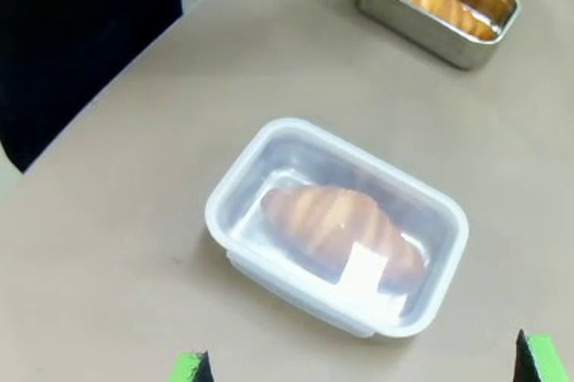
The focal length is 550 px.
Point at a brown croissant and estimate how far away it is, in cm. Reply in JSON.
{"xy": [438, 2], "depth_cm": 61.9}
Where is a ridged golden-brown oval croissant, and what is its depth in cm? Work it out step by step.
Pixel: (324, 219)
Edges: (269, 220), (409, 243)
Span in the image = sqrt((409 - 269)^2 + (243 - 220)^2) = 142 px
Real span: about 12.1 cm
Distance from the camera = focal length * real span / span in the image = 550 * 12.1 / 142 = 46.9 cm
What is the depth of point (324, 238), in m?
0.44
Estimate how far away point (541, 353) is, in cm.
12.6
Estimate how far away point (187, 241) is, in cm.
45.1
